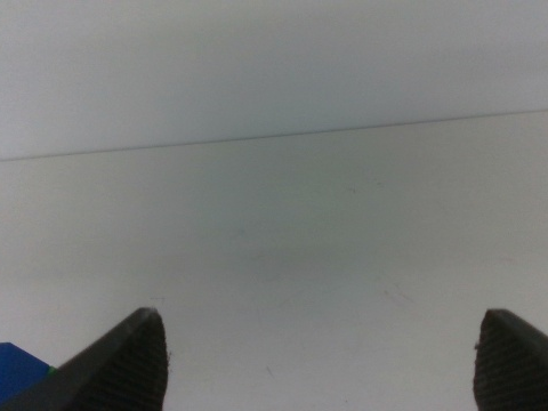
How far into the scene is the spot at x=3, y=41, counting from the camera? Round it.
Its depth is about 22in.
Taking 10in as the threshold, is the spot at x=125, y=202 beyond it from the camera? Answer yes or no.
Yes
Straight-line distance, the spot at x=125, y=202 to the spot at x=3, y=41? Round it.
The distance is about 8in.
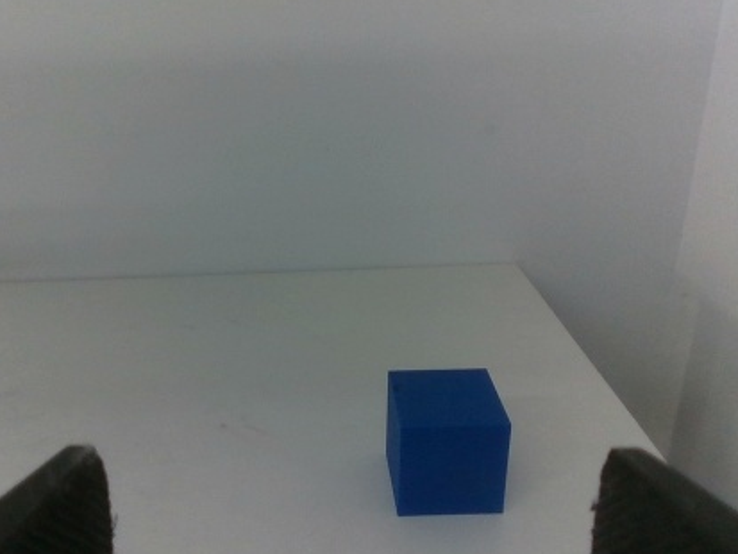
How far into the scene is the spot at x=31, y=460, counting from the camera? Round it.
Its depth is about 16in.
Taking 2in as the threshold, is the spot at x=608, y=503 beyond it from the camera? Answer yes or no.
Yes
Straight-line distance, the spot at x=449, y=404 to the spot at x=31, y=460? Round it.
The distance is about 9in.
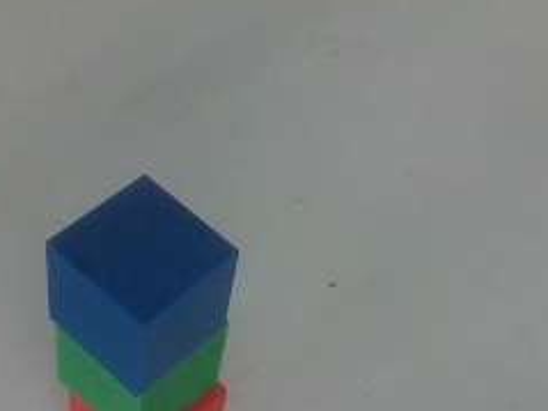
How far into the scene is the spot at x=301, y=288, counting from the camera? Round it.
Its depth is about 23in.
Taking 10in as the threshold, is the spot at x=322, y=304 beyond it from the camera? Answer yes or no.
Yes
Straight-line distance, the spot at x=198, y=191 to the spot at x=301, y=288? Round it.
The distance is about 4in.
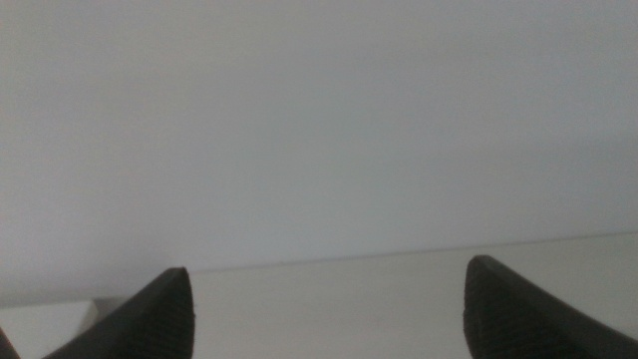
How far into the scene is the spot at x=276, y=318, counting from the camera? Round it.
Its depth is about 23in.
Taking 10in as the threshold, is the spot at x=195, y=184 beyond it from the camera? Answer yes or no.
Yes
Straight-line distance, the spot at x=333, y=33 to the spot at x=117, y=179? Round it.
The distance is about 14in.
